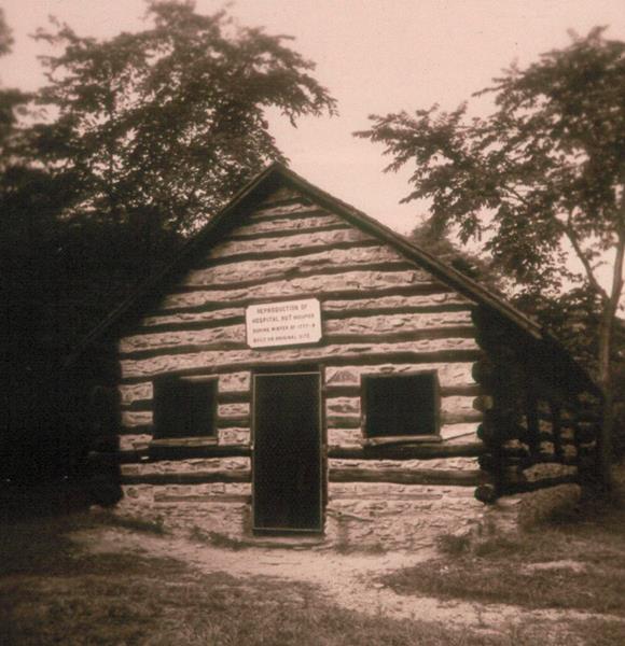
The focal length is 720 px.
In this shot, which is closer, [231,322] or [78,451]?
[231,322]

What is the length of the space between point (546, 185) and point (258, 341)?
32.6 feet

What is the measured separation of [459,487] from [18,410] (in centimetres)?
1166

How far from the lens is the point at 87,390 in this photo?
17.8 meters

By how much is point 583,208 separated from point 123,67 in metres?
15.3

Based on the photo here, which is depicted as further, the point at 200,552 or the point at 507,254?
the point at 507,254

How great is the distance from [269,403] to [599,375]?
1001 cm

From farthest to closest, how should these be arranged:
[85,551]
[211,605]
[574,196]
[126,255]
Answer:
[126,255] → [574,196] → [85,551] → [211,605]

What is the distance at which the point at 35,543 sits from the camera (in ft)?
33.2

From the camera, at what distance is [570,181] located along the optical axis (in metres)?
16.8

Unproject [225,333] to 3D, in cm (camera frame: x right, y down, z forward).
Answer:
(-133, 16, 1098)

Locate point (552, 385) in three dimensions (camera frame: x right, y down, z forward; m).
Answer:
(4.62, 1.21, 13.80)

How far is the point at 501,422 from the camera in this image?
1024 cm

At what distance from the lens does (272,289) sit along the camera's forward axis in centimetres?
1085

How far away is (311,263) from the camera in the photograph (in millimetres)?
10711

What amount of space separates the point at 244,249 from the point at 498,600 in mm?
6433

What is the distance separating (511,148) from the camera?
58.5ft

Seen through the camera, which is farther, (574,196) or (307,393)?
(574,196)

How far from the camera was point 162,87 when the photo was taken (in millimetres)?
23938

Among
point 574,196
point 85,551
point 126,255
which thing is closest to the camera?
point 85,551

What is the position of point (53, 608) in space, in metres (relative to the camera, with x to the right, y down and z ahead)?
(-2.40, 2.65, 6.64)

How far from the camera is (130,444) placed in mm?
11453

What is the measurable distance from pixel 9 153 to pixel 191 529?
11.9 m
